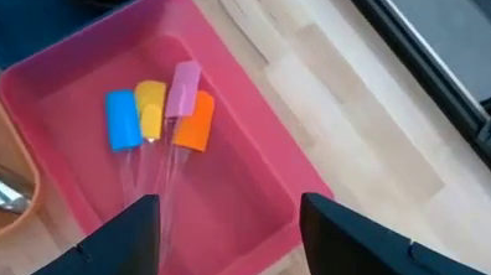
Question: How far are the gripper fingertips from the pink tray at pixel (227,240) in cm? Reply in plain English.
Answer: The gap from the gripper tips to the pink tray at pixel (227,240) is around 28.2 centimeters.

